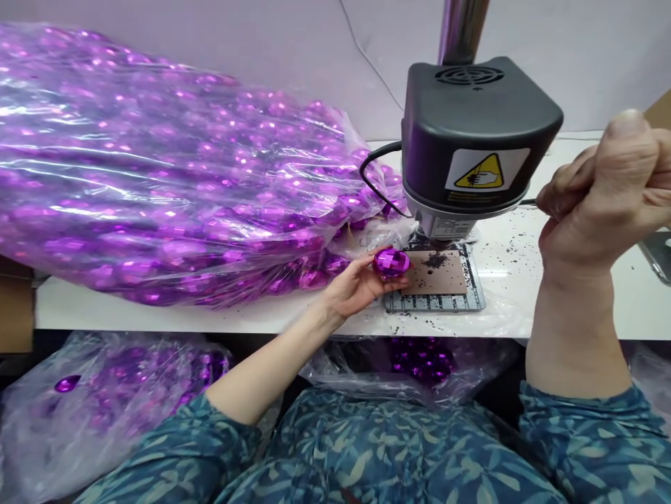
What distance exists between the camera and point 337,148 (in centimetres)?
44.2

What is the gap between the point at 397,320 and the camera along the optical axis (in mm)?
371

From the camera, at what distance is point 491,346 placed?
1.589 ft

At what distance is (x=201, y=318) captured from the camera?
1.608ft

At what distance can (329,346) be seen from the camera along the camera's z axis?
0.48 m

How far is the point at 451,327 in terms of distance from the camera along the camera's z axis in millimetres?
338

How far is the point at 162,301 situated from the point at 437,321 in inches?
16.18

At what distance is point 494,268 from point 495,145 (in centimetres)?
37.9

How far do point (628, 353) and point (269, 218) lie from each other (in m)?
0.72

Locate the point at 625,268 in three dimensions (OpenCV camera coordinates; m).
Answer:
(0.546, 0.041, 0.307)

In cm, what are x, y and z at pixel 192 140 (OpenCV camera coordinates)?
(-24.0, -25.8, 45.6)

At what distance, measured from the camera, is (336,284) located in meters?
0.31

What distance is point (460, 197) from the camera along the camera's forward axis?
128 mm

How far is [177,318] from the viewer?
49.7cm

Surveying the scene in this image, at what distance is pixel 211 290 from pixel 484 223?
0.53 meters

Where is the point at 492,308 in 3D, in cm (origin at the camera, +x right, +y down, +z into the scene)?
(26.7, 13.0, 32.8)

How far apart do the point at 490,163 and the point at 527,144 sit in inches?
0.78

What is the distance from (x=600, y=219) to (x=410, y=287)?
0.963 feet
